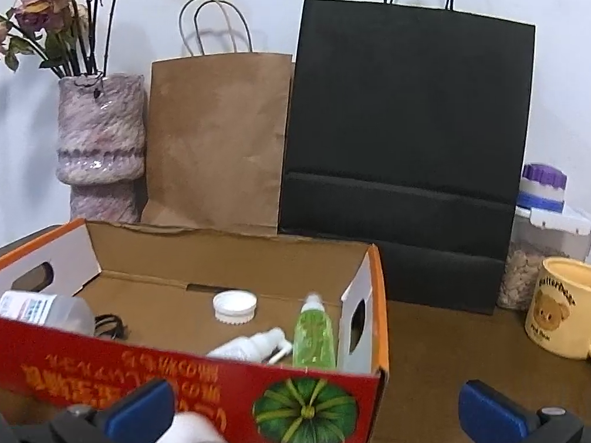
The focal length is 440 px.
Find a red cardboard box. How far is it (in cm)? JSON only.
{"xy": [158, 278], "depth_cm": 45.5}
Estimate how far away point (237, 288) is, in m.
0.450
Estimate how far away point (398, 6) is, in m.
0.380
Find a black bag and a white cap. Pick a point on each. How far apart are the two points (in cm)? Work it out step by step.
Black bag: pixel (409, 109), depth ≈ 41.1 cm
White cap: pixel (233, 307), depth ≈ 38.9 cm
Gap in the image plane ≈ 25.9 cm
Depth gap = 41.1 - 38.9 = 2.2 cm
Total distance = sqrt(gap in the image plane^2 + depth gap^2) = sqrt(25.9^2 + 2.2^2) = 26.0 cm
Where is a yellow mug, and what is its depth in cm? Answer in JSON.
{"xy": [576, 300], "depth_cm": 36.0}
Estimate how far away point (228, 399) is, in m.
0.230
